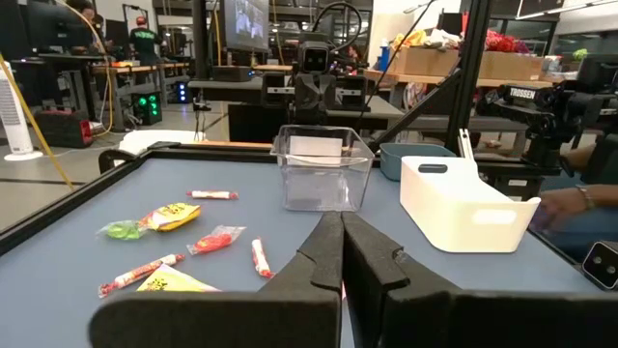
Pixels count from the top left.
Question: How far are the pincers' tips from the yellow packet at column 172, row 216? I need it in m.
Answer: approx. 0.403m

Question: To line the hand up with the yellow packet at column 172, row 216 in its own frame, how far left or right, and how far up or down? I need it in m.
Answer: 0.213m to the left, then 0.151m down

